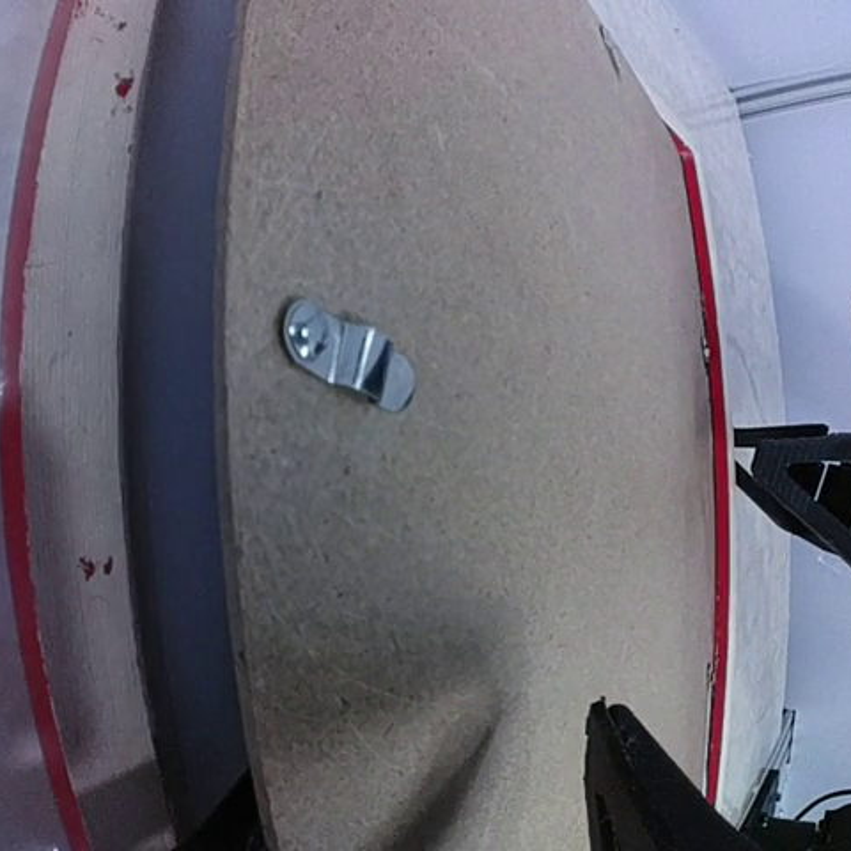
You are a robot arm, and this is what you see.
To center the small metal clip on the tool axis, the gripper moves 1.6 centimetres left and 5.7 centimetres up.
Projected onto the approach axis, the distance from the fingertips to the small metal clip comes to 2.3 centimetres.
